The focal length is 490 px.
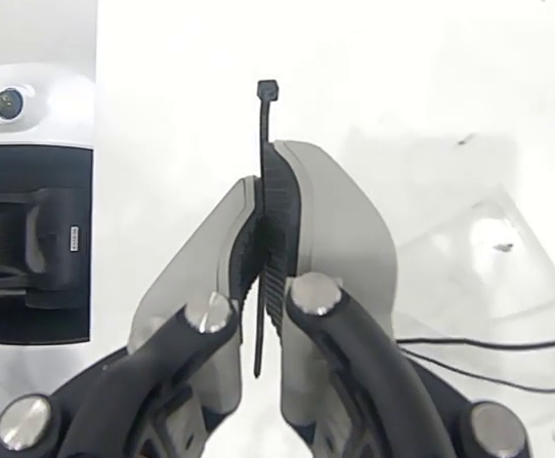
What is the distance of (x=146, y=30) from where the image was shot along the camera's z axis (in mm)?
251

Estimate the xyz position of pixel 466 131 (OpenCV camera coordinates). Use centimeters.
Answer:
(7.8, -4.0, 20.0)

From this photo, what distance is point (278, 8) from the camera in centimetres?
22.4

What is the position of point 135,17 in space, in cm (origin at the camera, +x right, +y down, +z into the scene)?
(-7.6, -11.6, 25.3)

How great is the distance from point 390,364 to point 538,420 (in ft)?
0.505

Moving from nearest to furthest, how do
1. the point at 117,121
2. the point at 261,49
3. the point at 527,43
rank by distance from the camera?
the point at 527,43 < the point at 261,49 < the point at 117,121

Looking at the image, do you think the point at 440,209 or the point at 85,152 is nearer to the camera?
the point at 440,209

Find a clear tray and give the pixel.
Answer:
(542, 259)

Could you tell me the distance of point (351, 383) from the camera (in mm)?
78

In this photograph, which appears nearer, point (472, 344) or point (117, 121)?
point (472, 344)

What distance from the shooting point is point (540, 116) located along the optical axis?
0.625 feet

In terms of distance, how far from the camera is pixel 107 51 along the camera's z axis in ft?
0.857

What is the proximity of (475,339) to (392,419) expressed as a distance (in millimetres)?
148

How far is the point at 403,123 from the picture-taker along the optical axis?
0.208 m

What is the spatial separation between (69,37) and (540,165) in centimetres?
116.1

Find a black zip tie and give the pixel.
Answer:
(262, 133)

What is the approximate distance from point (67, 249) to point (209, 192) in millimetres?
646

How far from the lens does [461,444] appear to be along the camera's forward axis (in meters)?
0.073

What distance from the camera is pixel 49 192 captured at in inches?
31.41
